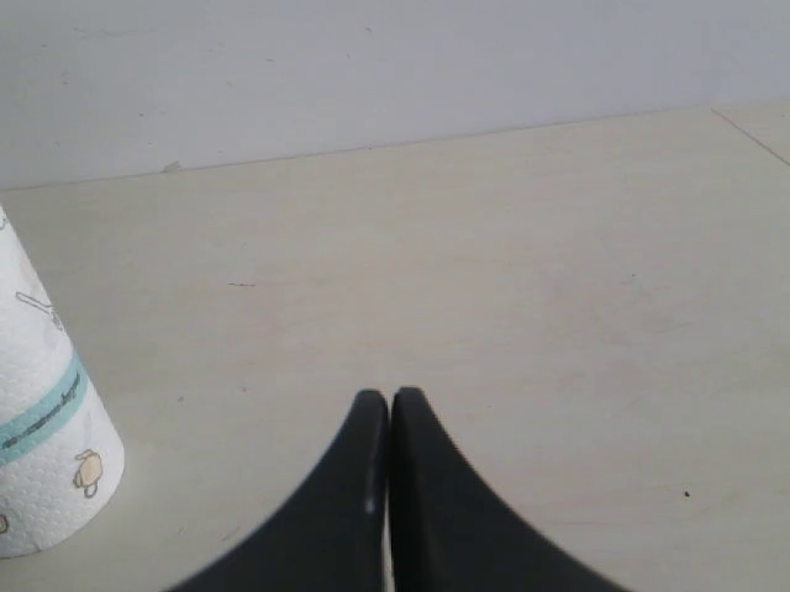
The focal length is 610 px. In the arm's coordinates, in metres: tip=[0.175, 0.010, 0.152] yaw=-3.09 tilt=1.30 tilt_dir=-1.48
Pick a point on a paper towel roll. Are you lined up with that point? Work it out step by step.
Paper towel roll: pixel (62, 449)
Going straight down, the gripper lands: below the image
Offset right in the image: about -0.174 m
Offset up in the image: about 0.110 m
Image right, in the arm's axes = (cos(yaw), sin(yaw)) = (cos(-3.09), sin(-3.09)) = (-0.999, -0.052)
Image up, in the arm's axes = (-sin(yaw), cos(yaw)) = (0.052, -0.999)
Move = offset right * image right + offset up * image up = -0.174 * (-0.999, -0.052) + 0.110 * (0.052, -0.999) = (0.180, -0.101) m
Target = tip + move = (0.175, 0.010) + (0.180, -0.101) = (0.355, -0.091) m
Distance to move = sqrt(0.180^2 + (-0.101)^2) = 0.206 m
Lined up (within 0.02 m)? 0.206 >= 0.02, so no
